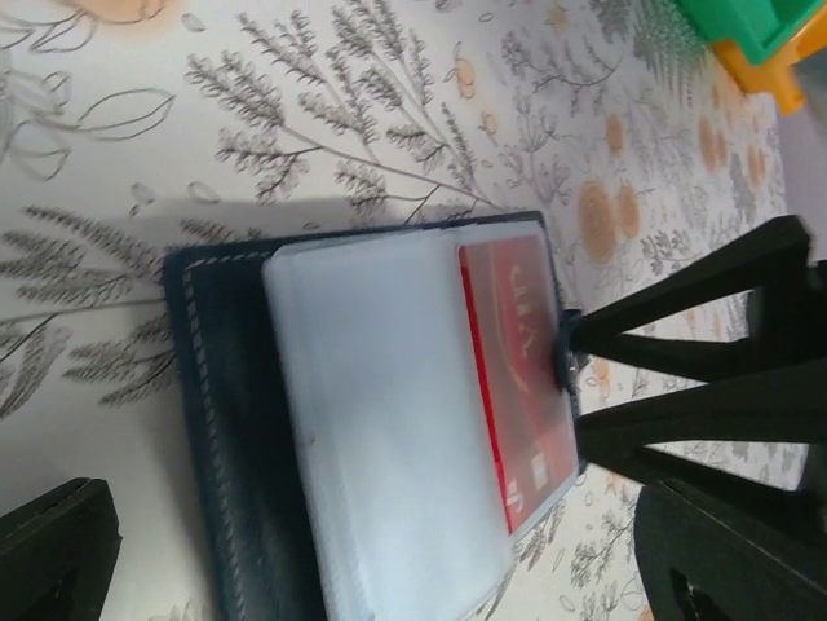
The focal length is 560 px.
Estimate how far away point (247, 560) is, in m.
0.108
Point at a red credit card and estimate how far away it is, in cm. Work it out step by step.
Pixel: (505, 272)
Opposite edges: (500, 240), (544, 501)
Size in the image = √((544 - 500)² + (501 - 240)²) = 265 px
True size ≈ 8.5 cm
Depth = focal length · true size / size in the image = 560 · 8.5 / 265 = 18.0 cm
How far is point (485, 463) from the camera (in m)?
0.153
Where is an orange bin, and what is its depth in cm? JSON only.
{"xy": [760, 78], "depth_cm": 45.5}
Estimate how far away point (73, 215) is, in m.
0.100
